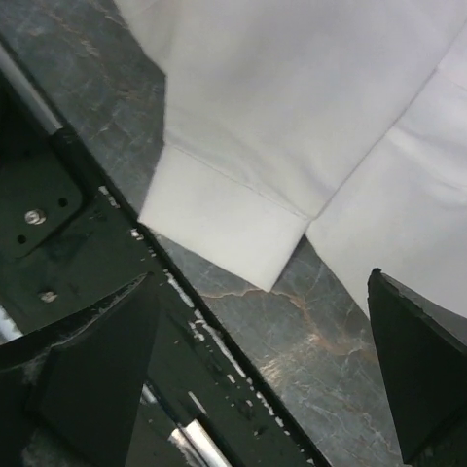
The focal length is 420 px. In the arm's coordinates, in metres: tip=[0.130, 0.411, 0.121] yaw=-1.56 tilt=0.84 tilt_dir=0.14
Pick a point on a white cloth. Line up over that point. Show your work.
White cloth: at (446, 133)
Going straight down, the gripper lands at: (291, 252)
Error right in the picture: about 0.088 m
Error up in the picture: about 0.069 m
Picture right, in the arm's axes = (cos(yaw), sin(yaw)) = (cos(-1.56), sin(-1.56)) = (0.011, -1.000)
Picture up, in the arm's axes = (-sin(yaw), cos(yaw)) = (1.000, 0.011)
Move = error right * picture right + error up * picture up = 0.088 * (0.011, -1.000) + 0.069 * (1.000, 0.011) = (0.070, -0.087) m
New position = tip + move = (0.130, 0.411) + (0.070, -0.087) = (0.200, 0.324) m
Distance to move = sqrt(0.070^2 + (-0.087)^2) = 0.112 m
Lined up before the move (within 0.02 m)? 0.112 >= 0.02, so no
